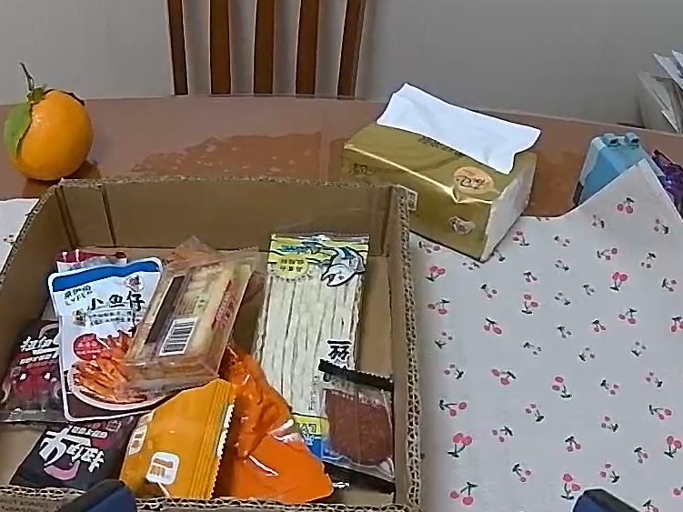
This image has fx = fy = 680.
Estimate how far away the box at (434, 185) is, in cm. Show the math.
True size ≈ 7.5 cm
Opposite edges: (426, 237), (441, 143)
Size in the image = √((441 - 426)² + (237 - 143)²) = 95 px
Depth = focal length · true size / size in the image = 680 · 7.5 / 95 = 53.7 cm
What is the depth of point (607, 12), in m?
1.214
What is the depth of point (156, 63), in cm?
130.4
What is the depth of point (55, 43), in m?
1.246
